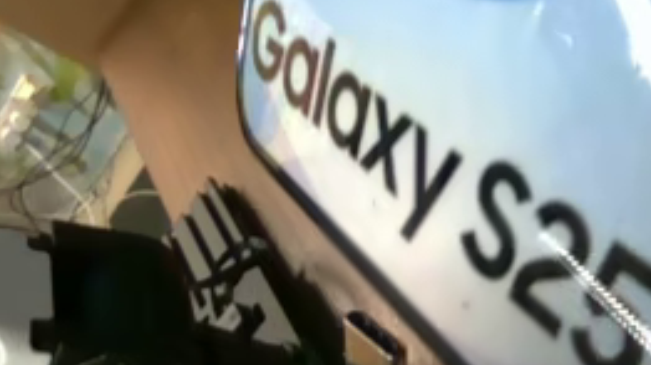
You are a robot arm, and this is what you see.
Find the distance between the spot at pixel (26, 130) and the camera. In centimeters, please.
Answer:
267.5 cm.
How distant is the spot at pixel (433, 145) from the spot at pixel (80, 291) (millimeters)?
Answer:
288 mm.
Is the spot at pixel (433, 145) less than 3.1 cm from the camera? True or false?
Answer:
False.
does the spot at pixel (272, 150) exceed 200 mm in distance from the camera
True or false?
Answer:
False.
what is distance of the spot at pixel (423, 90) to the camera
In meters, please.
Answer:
0.067 m.
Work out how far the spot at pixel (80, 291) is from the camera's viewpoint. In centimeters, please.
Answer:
33.0 cm.
